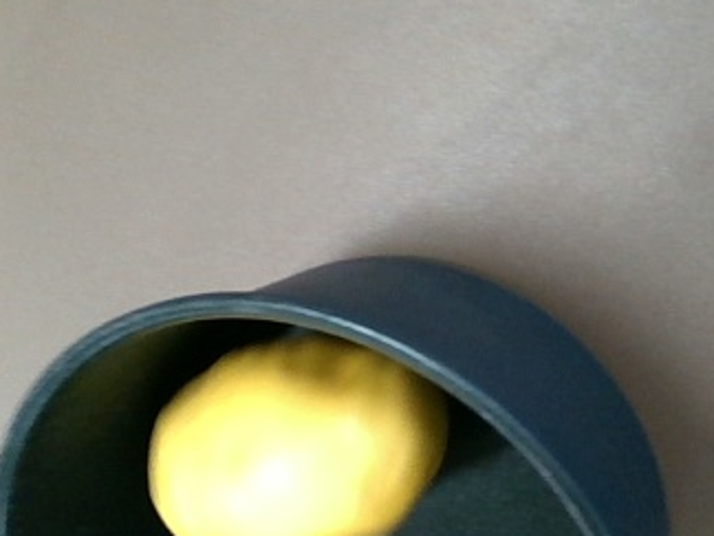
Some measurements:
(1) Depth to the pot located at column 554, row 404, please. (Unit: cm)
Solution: 18.5 centimeters.
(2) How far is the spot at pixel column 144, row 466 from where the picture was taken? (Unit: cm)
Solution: 25.4 centimeters.
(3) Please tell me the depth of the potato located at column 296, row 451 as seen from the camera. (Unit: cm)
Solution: 20.8 centimeters.
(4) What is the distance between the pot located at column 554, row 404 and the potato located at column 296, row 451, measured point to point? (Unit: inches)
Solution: 2.5 inches.
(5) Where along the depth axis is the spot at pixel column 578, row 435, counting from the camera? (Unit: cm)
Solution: 18.2 centimeters.
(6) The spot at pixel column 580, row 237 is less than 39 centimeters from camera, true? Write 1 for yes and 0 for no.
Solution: 1
